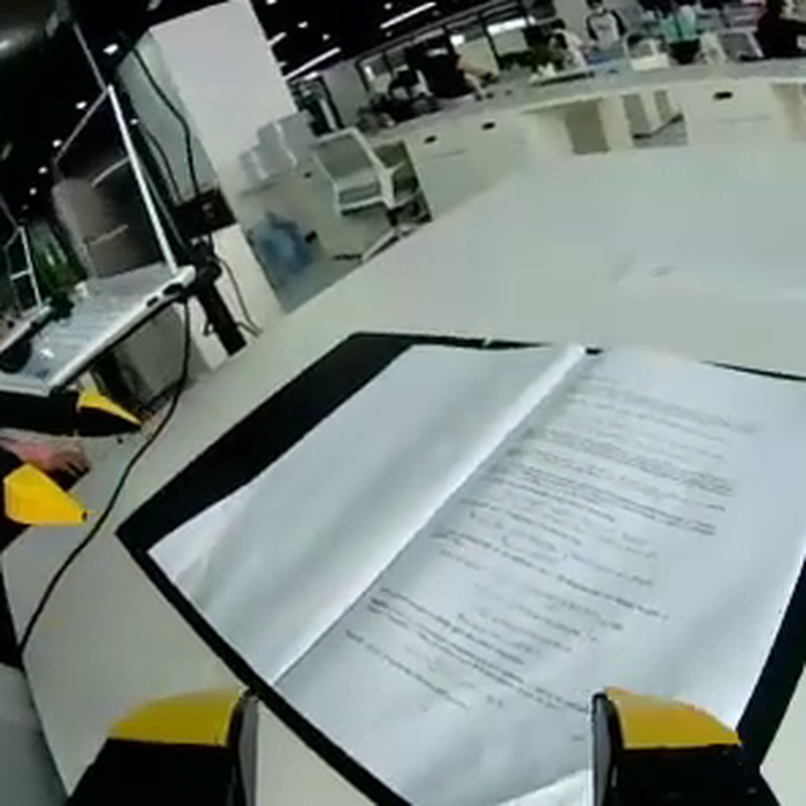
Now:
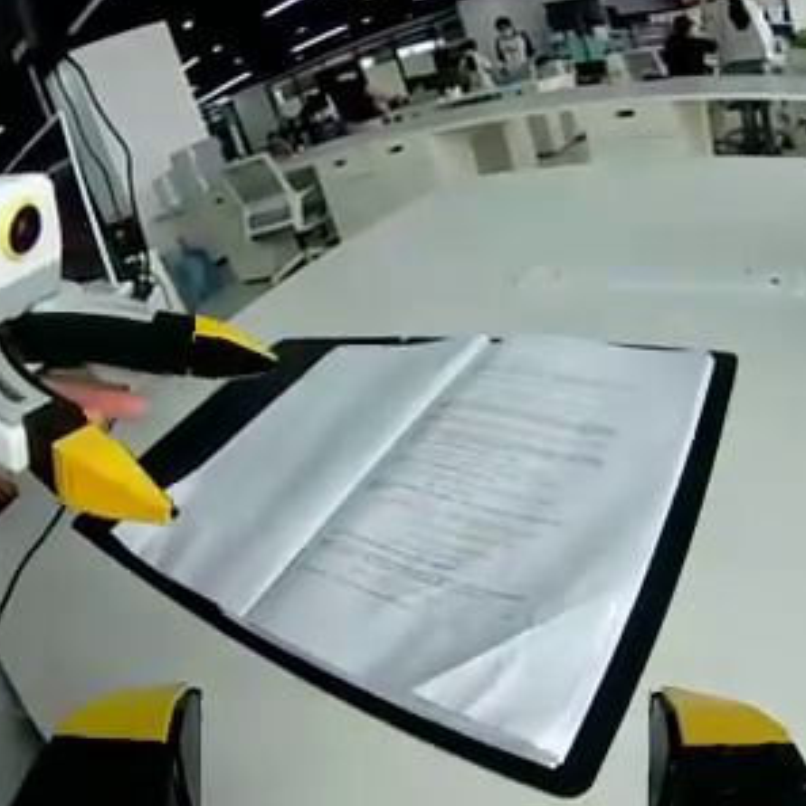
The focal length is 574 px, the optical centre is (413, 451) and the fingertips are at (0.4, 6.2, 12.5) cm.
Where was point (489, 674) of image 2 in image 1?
out of view
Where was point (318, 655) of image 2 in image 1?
[356, 752]
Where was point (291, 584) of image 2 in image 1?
[330, 655]
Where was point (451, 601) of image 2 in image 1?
[516, 706]
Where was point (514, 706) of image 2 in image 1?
out of view
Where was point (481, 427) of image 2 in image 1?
[571, 469]
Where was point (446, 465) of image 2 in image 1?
[525, 517]
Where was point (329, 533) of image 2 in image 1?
[381, 592]
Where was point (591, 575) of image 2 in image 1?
[692, 682]
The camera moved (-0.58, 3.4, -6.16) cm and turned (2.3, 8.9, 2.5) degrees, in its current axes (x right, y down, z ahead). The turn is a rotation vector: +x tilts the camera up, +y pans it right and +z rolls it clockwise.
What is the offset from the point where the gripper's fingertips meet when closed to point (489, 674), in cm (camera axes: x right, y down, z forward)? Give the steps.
Same point in image 1: out of view, so can't triangulate
Depth by eye ≈ 22.2 cm
Right of the camera ≈ 3.2 cm
Down from the camera ≈ 9.2 cm
From the fingertips = (right, down, depth) − fingertips = (3.2, 9.2, 22.2) − (0.4, 6.2, 12.5) = (2.8, 3.0, 9.7) cm
Would the fingertips close on that exact spot? no
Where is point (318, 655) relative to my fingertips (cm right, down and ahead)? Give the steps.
Same point in image 1: (356, 752)
Lens distortion: too large to triangulate
Depth by eye ≈ 26.4 cm
Right of the camera ≈ -4.6 cm
Down from the camera ≈ 9.9 cm
From the fingertips = (right, down, depth) − fingertips = (-4.6, 9.9, 26.4) − (0.4, 6.2, 12.5) = (-5.0, 3.7, 13.9) cm
Would the fingertips close on that exact spot? no
